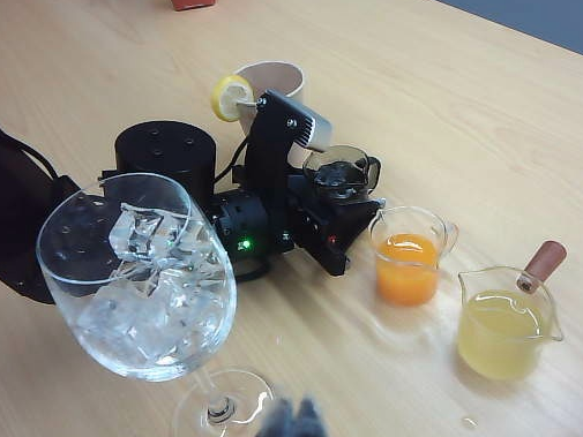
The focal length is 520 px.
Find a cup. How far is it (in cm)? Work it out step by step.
Pixel: (410, 238)
Edge pixels: (385, 300), (422, 209)
Apparent span = √((422 − 385)² + (300 − 209)²) = 98 px
Physical span ≈ 7.9 cm
Depth = focal length × physical span ÷ apparent span = 520 × 7.9 ÷ 98 = 41.9 cm
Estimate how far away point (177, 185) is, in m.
0.25
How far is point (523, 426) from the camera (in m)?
0.35
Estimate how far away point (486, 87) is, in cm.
62.8
